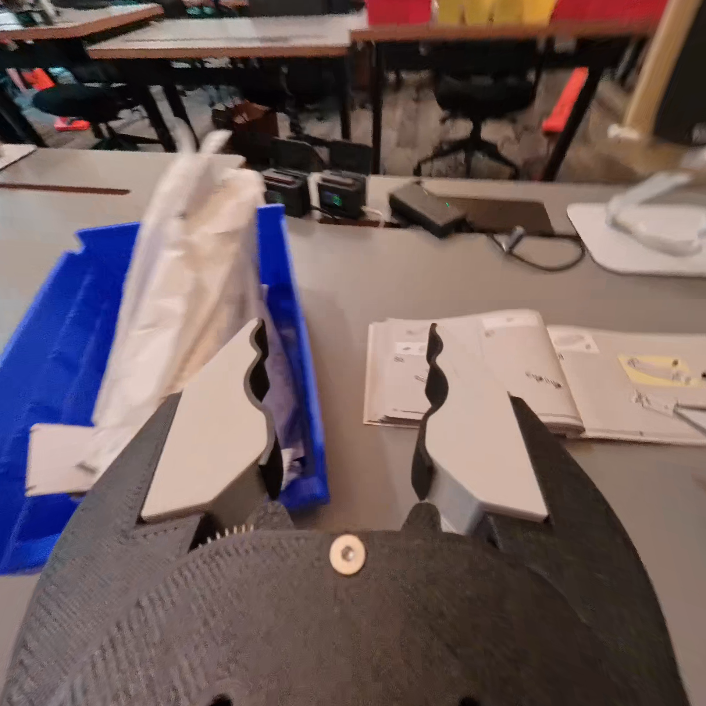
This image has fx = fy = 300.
**Question:** How far into the scene is point (193, 398), counting from the camera?
(A) 5.0 cm (B) 8.8 cm
**Answer:** (B)

**Question:** Is it the case that point (51, 49) lies farther from the camera than point (228, 496)?
(A) No (B) Yes
**Answer:** (B)

**Question:** Does the camera see point (559, 307) at a greater distance than point (273, 441)?
(A) No (B) Yes
**Answer:** (B)

**Question:** What depth would a depth sensor at the camera report for point (637, 70)?
(A) 329.1 cm (B) 167.4 cm (C) 85.2 cm
**Answer:** (A)

**Question:** What distance is point (444, 142) from the camera at?
(A) 533.0 cm (B) 213.1 cm (C) 337.0 cm (D) 134.8 cm
**Answer:** (B)

